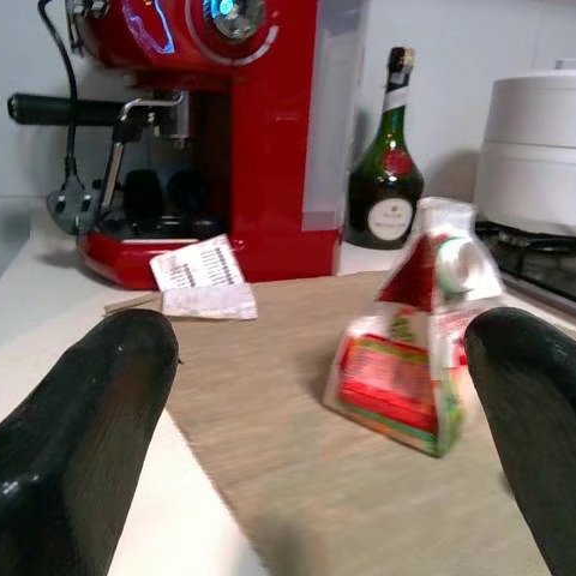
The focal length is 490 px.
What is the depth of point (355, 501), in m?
0.216
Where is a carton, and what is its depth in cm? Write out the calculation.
Location: (415, 348)
Endpoints: (381, 433), (472, 211)
Size in the image = √((472 - 381)² + (433 - 211)²) = 240 px
Actual size ≈ 13.1 cm
Distance from the camera = focal length × actual size / size in the image = 490 × 13.1 / 240 = 26.7 cm
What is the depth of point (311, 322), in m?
0.396
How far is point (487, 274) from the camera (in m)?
0.264
